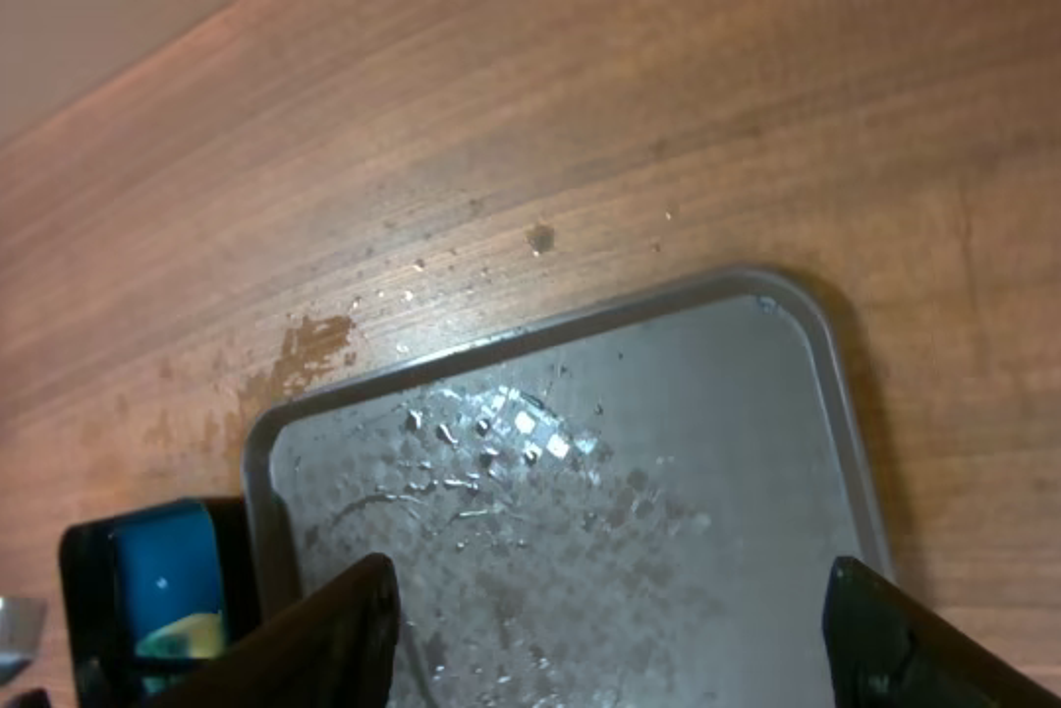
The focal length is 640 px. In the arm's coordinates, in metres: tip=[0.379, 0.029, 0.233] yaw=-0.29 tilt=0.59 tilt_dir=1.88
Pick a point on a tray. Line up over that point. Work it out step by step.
Tray: at (598, 471)
Spot straight below the gripper: (782, 445)
Error right in the picture ≈ -0.100 m
Error up in the picture ≈ -0.017 m
Picture right, in the arm's axes = (cos(yaw), sin(yaw)) = (cos(-0.29), sin(-0.29)) = (0.958, -0.286)
Picture up, in the arm's axes = (-sin(yaw), cos(yaw)) = (0.286, 0.958)
Move = error right * picture right + error up * picture up = -0.100 * (0.958, -0.286) + (-0.017) * (0.286, 0.958) = (-0.101, 0.012) m
Goal = tip + move = (0.379, 0.029) + (-0.101, 0.012) = (0.278, 0.041) m
Length of the move = sqrt((-0.101)^2 + 0.012^2) = 0.102 m
Lined up to begin with (within 0.02 m)? 0.102 >= 0.02, so no
